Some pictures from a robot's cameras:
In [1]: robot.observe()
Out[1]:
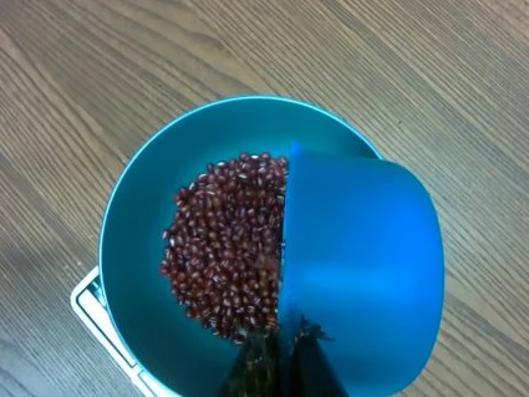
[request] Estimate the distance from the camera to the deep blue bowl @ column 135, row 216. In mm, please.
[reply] 244 mm
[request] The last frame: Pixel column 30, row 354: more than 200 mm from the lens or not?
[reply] Yes
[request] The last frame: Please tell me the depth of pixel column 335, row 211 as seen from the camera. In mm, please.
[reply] 102 mm
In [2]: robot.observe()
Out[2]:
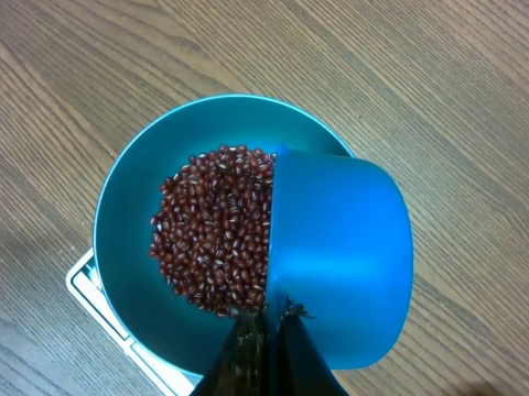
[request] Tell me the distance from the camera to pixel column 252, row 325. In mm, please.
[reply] 80 mm
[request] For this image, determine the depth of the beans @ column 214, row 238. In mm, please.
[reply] 258 mm
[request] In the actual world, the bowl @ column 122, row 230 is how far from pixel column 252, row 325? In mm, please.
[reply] 180 mm
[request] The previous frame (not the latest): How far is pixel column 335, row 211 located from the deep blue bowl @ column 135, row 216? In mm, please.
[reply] 170 mm
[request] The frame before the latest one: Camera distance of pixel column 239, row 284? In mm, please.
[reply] 259 mm
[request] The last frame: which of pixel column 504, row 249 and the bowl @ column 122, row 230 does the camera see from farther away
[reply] Pixel column 504, row 249
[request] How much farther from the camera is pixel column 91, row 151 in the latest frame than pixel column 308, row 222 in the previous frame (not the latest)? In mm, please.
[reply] 219 mm
